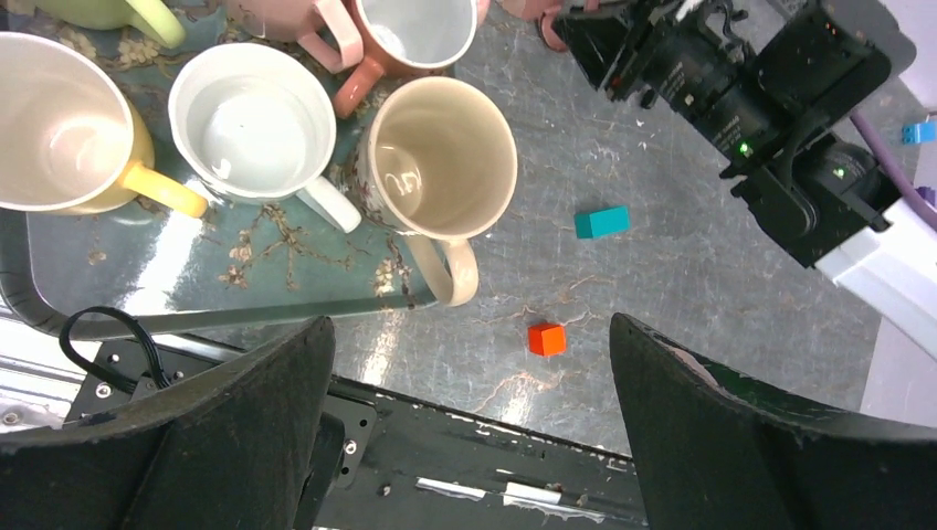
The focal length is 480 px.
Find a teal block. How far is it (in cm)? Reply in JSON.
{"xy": [600, 223], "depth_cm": 47.5}
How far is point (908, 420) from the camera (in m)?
0.777
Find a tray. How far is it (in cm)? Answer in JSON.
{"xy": [255, 265], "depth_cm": 35.6}
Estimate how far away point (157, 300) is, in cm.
32.9
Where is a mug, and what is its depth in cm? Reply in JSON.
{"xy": [76, 160], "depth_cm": 30.4}
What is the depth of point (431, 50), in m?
0.354
